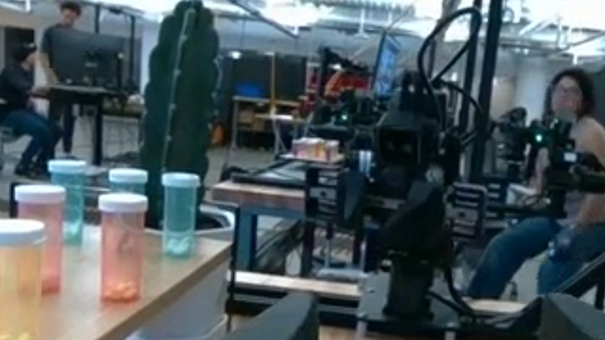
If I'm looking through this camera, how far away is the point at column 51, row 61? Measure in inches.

Estimated at 203.5 in.

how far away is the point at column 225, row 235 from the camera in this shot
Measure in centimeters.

The point at column 225, row 235 sits about 59.2 cm away.

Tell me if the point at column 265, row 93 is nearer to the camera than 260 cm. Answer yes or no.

No.

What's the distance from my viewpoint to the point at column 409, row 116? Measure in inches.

About 25.3 in.

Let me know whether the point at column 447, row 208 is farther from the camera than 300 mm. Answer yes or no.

Yes.

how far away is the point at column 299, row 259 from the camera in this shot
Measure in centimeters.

Close to 290.9 cm.

